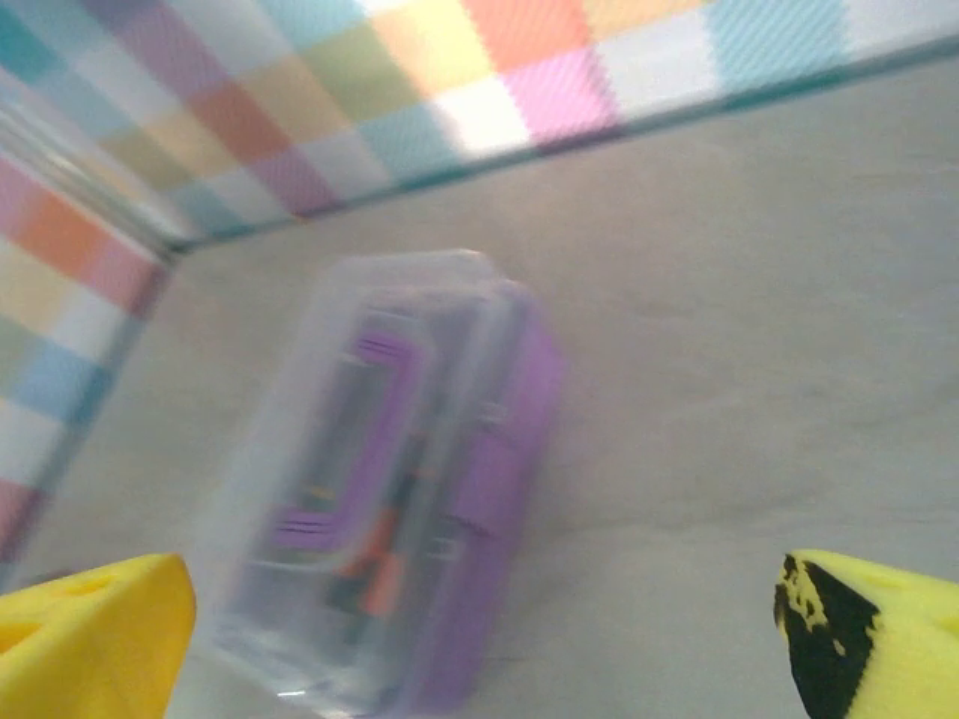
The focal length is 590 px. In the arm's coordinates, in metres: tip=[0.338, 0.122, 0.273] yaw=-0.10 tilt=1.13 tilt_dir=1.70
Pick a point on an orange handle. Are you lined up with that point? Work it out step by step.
Orange handle: at (387, 563)
Going straight down, the gripper lands at: (722, 711)
Error right in the image ≈ -0.137 m
Error up in the image ≈ 0.067 m
Image right, in the arm's axes = (cos(yaw), sin(yaw)) = (cos(-0.10), sin(-0.10)) = (0.995, -0.100)
Image up, in the arm's axes = (-sin(yaw), cos(yaw)) = (0.100, 0.995)
Move = error right · image right + error up · image up = -0.137 · (0.995, -0.100) + 0.067 · (0.100, 0.995) = (-0.130, 0.080) m
Target = tip + move = (0.338, 0.122) + (-0.130, 0.080) = (0.208, 0.202) m
Length of the move = √((-0.130)² + 0.080²) = 0.153 m
Lined up (within 0.02 m)? 0.153 ≥ 0.02, so no
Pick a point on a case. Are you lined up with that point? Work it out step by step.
Case: at (496, 495)
Going straight down, the gripper lands at: (722, 711)
Error right in the image ≈ -0.095 m
Error up in the image ≈ 0.113 m
Image right, in the arm's axes = (cos(yaw), sin(yaw)) = (cos(-0.10), sin(-0.10)) = (0.995, -0.100)
Image up, in the arm's axes = (-sin(yaw), cos(yaw)) = (0.100, 0.995)
Move = error right · image right + error up · image up = -0.095 · (0.995, -0.100) + 0.113 · (0.100, 0.995) = (-0.083, 0.122) m
Target = tip + move = (0.338, 0.122) + (-0.083, 0.122) = (0.255, 0.244) m
Length of the move = √((-0.083)² + 0.122²) = 0.148 m
Lined up (within 0.02 m)? 0.148 ≥ 0.02, so no
